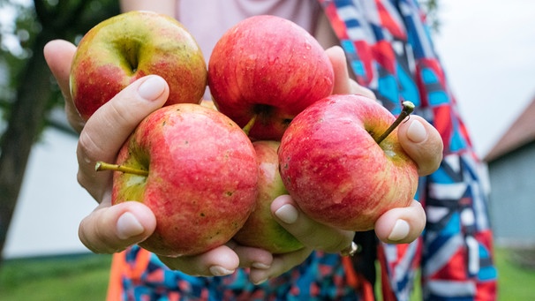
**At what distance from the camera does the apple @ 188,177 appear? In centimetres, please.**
I'd say 36.4cm.

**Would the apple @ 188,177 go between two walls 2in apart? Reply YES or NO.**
NO

